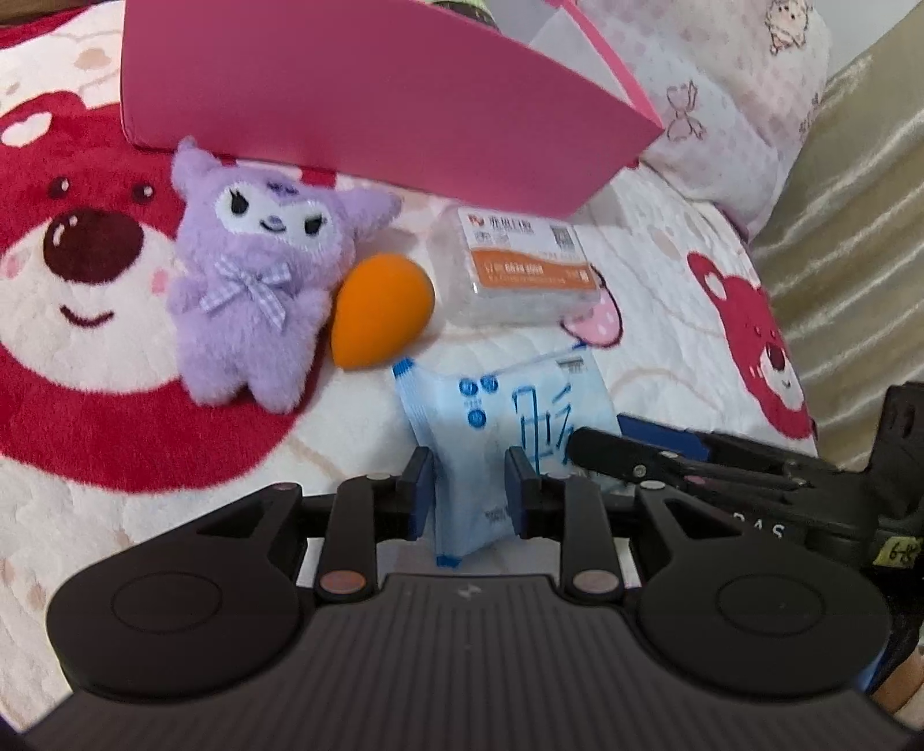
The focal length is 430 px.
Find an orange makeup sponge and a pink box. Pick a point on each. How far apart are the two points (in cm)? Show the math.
Orange makeup sponge: pixel (383, 306), depth ≈ 18.0 cm
Pink box: pixel (399, 92), depth ≈ 18.6 cm
Difference in the image plane ≈ 11.2 cm
Depth difference = 18.6 - 18.0 = 0.6 cm
Total distance = sqrt(difference in the image plane^2 + depth difference^2) = sqrt(11.2^2 + 0.6^2) = 11.2 cm
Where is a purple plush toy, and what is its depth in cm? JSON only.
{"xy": [264, 246], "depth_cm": 15.5}
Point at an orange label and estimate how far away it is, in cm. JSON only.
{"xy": [502, 270], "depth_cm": 22.4}
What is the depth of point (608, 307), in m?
0.298
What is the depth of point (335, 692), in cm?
3.9
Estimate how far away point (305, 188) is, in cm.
18.1
